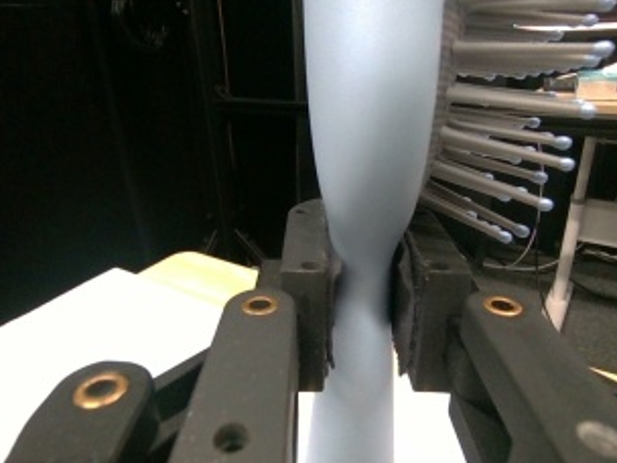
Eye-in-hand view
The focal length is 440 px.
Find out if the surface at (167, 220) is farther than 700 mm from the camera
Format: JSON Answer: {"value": true}
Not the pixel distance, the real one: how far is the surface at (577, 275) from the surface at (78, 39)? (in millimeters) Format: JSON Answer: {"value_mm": 1858}
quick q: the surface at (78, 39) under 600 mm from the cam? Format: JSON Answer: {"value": false}
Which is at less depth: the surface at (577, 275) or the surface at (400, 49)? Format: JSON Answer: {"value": "surface at (400, 49)"}
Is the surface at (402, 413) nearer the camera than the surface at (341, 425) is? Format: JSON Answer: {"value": false}
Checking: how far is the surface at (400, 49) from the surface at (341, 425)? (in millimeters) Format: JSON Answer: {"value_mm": 78}
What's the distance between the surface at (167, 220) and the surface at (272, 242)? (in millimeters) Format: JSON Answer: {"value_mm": 343}
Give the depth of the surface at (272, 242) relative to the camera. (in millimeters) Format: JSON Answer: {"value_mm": 1480}
